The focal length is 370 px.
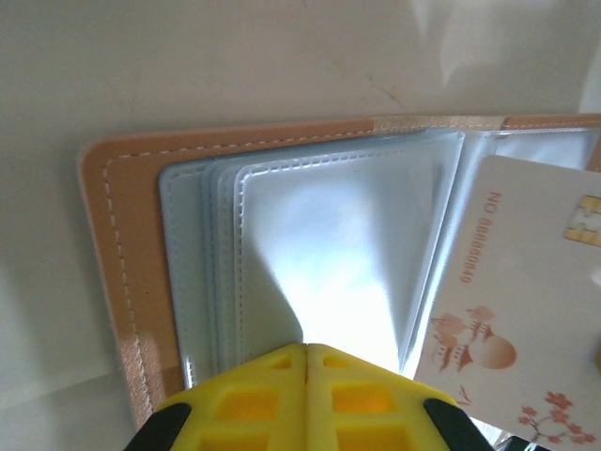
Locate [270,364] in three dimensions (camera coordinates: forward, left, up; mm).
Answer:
(79, 6, -30)

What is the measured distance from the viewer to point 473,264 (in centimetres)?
10.2

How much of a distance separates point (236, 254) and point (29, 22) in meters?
0.046

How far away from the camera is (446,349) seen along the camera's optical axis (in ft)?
0.366

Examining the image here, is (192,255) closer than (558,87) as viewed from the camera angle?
Yes

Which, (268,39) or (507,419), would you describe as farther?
(507,419)

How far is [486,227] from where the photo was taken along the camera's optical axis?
100 mm

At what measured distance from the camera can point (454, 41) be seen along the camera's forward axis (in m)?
0.086

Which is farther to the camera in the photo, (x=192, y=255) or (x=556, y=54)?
(x=556, y=54)

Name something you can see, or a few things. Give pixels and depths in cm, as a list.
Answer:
- credit card [526,311]: 9.9 cm

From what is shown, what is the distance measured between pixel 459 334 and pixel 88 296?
0.321 feet

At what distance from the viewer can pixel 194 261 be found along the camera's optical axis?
70 millimetres

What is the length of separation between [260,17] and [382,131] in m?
0.036

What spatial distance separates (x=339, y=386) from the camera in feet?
0.230

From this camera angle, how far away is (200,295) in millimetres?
73

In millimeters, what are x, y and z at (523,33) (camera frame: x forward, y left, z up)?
(95, -58, 50)

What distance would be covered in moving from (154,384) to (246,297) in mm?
30

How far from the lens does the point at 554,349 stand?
0.097 metres
